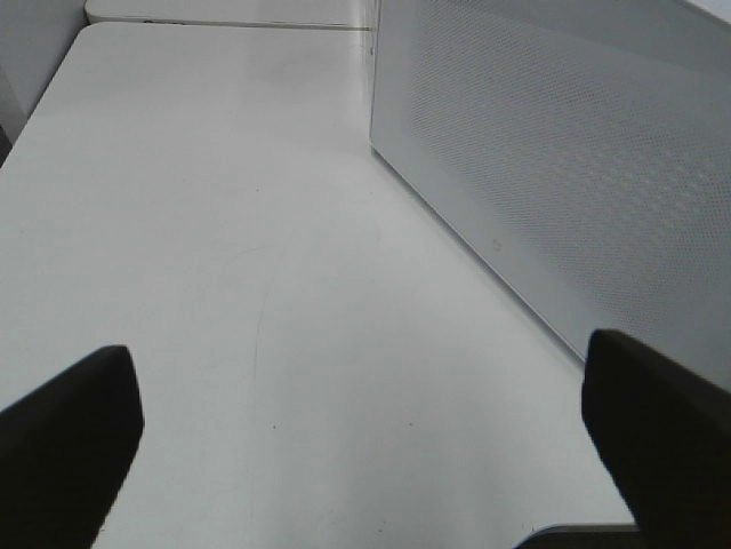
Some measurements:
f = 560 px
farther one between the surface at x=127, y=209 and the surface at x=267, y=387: the surface at x=127, y=209
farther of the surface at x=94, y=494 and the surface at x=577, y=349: the surface at x=577, y=349
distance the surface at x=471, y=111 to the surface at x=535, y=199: 79 mm
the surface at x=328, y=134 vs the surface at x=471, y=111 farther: the surface at x=328, y=134
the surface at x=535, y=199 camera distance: 383 mm
